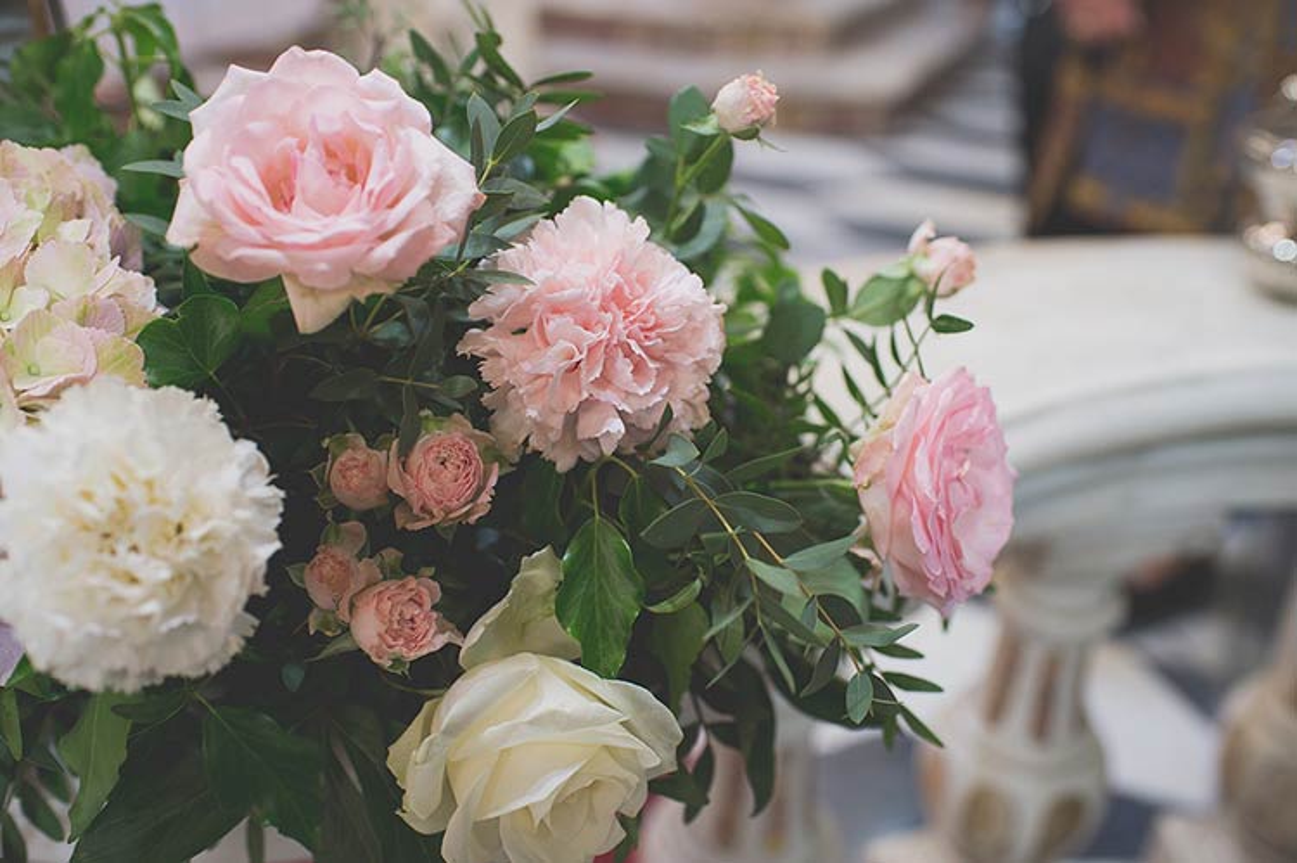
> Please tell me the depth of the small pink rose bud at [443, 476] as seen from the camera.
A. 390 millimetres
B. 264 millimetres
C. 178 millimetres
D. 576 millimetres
D
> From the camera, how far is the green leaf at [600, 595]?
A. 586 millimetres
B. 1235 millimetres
A
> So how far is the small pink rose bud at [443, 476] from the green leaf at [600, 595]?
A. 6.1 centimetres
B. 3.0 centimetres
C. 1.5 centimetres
A
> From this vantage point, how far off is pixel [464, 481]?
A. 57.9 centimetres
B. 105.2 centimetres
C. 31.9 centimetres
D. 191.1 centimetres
A
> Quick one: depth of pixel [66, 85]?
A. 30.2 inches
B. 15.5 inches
A
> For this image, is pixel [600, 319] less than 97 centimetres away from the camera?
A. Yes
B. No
A
